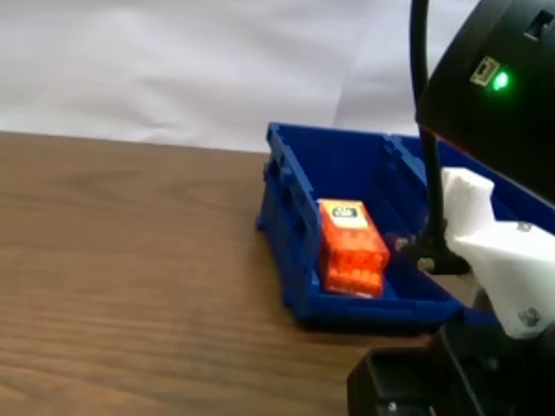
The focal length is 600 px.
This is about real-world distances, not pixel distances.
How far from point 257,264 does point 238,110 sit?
0.214 metres

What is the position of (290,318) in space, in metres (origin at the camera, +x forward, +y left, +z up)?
(0.409, -0.007, -0.074)

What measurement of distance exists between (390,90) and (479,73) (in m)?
0.484

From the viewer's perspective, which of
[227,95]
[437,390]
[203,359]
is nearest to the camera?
[437,390]

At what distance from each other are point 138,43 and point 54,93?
0.097 meters

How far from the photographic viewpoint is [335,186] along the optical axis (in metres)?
0.521

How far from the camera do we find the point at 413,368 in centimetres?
23.0

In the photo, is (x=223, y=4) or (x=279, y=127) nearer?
(x=279, y=127)

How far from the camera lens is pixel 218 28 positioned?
1.879 ft

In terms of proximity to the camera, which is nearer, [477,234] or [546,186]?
[546,186]

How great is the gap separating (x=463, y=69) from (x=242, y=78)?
1.489 feet

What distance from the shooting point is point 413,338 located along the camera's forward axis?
0.418 m

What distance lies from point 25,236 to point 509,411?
344 mm

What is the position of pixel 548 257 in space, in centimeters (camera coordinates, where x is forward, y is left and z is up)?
(24.9, -9.9, -1.9)

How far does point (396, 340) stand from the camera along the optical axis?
1.356 ft

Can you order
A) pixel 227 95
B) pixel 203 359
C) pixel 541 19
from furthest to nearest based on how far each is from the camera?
1. pixel 227 95
2. pixel 203 359
3. pixel 541 19

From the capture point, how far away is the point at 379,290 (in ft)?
1.397

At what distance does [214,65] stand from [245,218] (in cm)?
16.7

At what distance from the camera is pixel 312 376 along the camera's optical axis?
0.365m

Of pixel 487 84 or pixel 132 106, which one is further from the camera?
pixel 132 106

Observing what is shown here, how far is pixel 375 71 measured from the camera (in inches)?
24.55

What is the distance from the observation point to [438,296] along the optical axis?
1.328 feet

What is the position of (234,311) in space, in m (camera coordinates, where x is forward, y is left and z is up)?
(0.404, 0.029, -0.069)
